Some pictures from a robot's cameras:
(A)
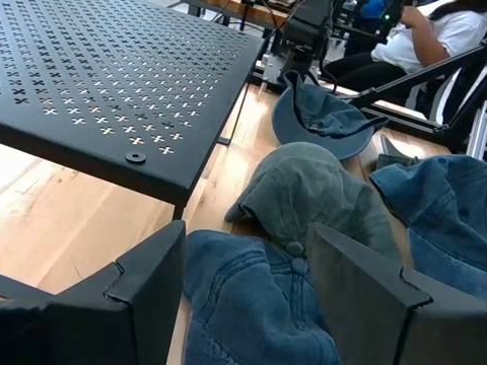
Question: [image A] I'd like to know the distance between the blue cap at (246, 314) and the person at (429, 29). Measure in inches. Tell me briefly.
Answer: Looks like 84.8 in.

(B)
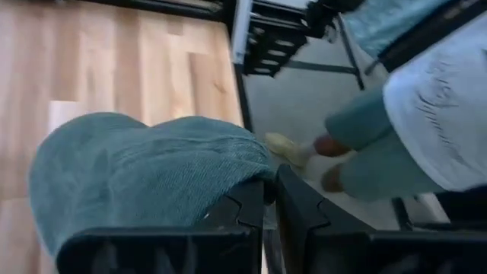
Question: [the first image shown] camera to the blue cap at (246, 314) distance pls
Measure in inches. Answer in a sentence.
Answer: Its depth is about 8.9 in.

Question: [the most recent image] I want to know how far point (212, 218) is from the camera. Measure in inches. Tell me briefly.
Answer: Approximately 2.5 in.

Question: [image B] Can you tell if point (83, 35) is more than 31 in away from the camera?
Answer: no

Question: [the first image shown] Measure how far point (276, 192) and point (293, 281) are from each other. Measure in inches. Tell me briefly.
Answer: About 3.4 in apart.

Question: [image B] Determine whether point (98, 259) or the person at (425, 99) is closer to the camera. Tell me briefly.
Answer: Closer: point (98, 259)

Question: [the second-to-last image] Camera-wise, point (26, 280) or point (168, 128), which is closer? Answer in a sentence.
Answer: I'd say point (168, 128).

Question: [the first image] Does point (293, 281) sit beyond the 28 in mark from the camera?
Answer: no

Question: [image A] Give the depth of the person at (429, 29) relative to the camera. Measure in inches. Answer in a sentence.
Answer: It's 74.0 in away.

